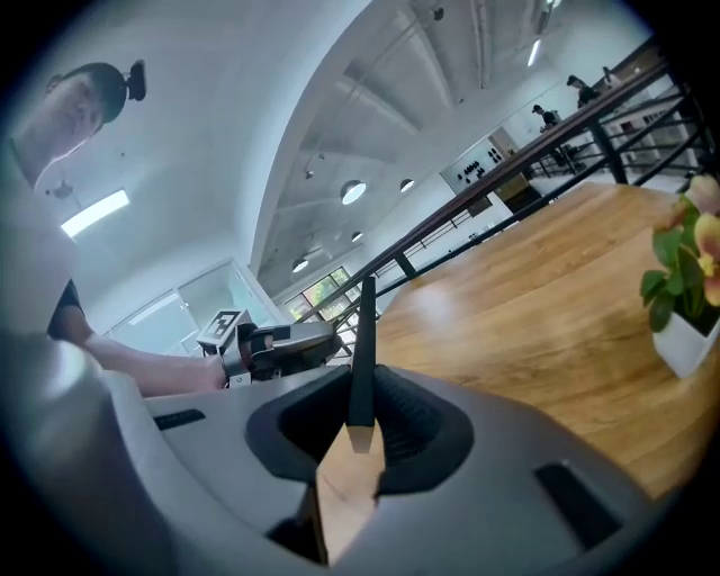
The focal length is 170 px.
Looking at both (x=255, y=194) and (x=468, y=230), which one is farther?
(x=468, y=230)

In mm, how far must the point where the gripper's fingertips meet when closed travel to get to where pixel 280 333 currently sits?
126

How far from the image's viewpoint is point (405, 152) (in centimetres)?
453.1

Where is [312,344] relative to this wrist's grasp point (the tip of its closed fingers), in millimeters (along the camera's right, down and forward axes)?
(-54, 21, 89)

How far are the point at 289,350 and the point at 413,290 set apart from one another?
64.9cm

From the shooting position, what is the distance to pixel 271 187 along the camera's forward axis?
1.357 meters

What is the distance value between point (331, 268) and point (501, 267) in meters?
6.027

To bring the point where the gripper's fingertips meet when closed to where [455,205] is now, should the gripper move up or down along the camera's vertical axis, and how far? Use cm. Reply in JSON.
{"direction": "up", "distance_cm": 42.7}

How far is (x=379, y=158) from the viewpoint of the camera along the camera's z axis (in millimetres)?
4217

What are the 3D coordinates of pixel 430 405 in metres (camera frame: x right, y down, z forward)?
(0.030, 0.053, 0.062)

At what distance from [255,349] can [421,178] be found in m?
6.230

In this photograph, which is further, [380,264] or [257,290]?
[257,290]

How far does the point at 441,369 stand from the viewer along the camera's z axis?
0.879ft

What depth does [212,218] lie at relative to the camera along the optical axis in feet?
6.914

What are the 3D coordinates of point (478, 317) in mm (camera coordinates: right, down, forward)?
(242, 70, 309)

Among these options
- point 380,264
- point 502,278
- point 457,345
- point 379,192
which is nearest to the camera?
point 457,345

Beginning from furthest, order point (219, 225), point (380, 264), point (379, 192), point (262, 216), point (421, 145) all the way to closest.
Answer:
point (379, 192)
point (421, 145)
point (219, 225)
point (262, 216)
point (380, 264)

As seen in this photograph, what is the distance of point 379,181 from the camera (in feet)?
17.061

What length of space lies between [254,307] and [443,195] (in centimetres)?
603.2

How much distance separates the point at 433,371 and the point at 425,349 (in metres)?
0.075

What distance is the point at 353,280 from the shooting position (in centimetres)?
132.4

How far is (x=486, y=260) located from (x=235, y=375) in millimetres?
669

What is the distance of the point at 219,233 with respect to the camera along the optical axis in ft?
7.031

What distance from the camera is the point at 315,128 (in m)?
2.324

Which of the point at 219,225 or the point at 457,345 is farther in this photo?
the point at 219,225

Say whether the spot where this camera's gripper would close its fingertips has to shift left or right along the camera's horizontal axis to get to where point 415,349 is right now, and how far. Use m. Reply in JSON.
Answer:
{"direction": "right", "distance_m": 0.132}

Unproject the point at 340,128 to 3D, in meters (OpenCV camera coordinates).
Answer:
(-0.431, -3.057, 2.633)
